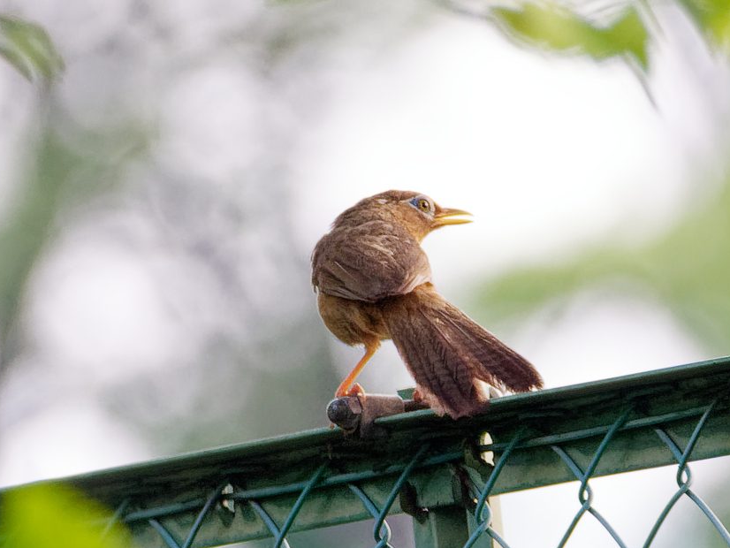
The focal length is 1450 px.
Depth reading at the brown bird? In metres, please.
0.698 metres
